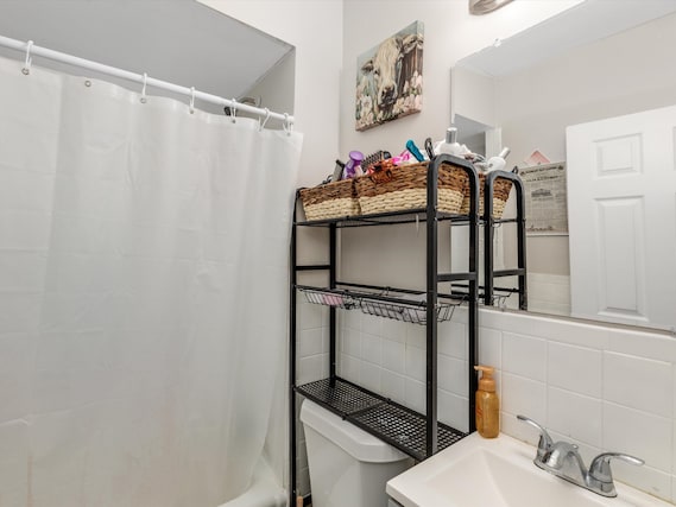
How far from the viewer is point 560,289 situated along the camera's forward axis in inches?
35.2

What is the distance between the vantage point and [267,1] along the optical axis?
1350 mm

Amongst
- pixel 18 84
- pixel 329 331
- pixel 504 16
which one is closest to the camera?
pixel 18 84

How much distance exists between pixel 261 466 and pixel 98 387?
2.46 feet

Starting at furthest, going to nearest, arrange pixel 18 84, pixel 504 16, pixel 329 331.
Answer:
pixel 329 331
pixel 504 16
pixel 18 84

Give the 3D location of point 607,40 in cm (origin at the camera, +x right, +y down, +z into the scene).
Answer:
(62, -49, 83)

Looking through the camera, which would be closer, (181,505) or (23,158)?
(23,158)

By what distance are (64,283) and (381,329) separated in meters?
1.04

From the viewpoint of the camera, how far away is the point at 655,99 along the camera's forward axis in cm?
76

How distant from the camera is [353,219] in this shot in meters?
1.13

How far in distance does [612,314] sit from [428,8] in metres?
1.12

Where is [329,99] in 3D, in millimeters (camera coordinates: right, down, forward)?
(-41, -691, 1529)

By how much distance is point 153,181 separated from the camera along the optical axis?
1.04m

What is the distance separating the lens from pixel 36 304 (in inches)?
34.7

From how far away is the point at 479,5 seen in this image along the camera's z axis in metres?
1.07

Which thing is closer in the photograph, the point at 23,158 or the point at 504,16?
the point at 23,158

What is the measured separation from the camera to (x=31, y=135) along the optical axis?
0.86m

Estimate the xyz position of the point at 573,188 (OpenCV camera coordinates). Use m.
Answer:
(0.57, -0.16, 0.87)

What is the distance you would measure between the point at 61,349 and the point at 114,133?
64 centimetres

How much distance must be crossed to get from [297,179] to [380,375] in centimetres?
86

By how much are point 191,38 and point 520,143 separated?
1320mm

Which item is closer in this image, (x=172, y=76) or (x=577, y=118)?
(x=577, y=118)

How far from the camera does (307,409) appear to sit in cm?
124
